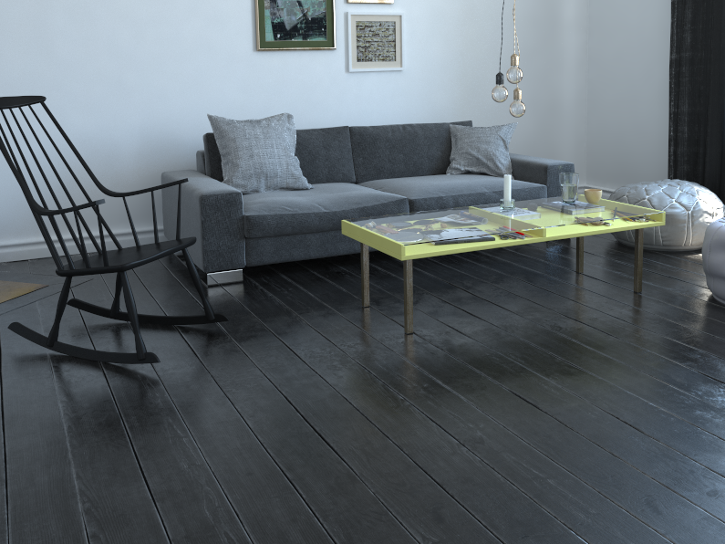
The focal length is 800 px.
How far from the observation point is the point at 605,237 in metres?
5.08

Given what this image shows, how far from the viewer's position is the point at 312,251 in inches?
171

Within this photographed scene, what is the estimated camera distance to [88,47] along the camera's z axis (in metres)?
4.69

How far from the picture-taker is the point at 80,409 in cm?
274

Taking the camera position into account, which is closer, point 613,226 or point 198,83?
point 613,226

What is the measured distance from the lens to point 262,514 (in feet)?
6.88

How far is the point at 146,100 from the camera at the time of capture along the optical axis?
4.91m

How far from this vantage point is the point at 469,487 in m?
2.19

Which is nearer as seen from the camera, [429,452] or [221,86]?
[429,452]

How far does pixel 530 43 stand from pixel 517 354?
3.59 metres

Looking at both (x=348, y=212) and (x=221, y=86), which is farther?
(x=221, y=86)

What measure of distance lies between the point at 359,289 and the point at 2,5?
8.61ft

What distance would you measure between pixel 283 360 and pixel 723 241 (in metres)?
2.03

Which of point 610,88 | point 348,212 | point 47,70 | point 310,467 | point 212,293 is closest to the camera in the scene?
point 310,467

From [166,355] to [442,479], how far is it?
1398mm

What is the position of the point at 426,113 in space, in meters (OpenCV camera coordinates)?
(0.46, -1.15, 5.74)

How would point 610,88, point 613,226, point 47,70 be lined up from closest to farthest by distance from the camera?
point 613,226 < point 47,70 < point 610,88

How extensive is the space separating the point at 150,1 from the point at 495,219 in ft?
22.1

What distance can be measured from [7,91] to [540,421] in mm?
3614

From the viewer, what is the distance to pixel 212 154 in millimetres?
4771

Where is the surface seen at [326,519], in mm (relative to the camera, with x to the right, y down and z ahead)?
(-87, 602, 2064)

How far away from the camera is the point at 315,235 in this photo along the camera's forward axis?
4.33 meters

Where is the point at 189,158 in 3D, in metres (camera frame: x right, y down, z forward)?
(-1.11, -0.73, 5.10)
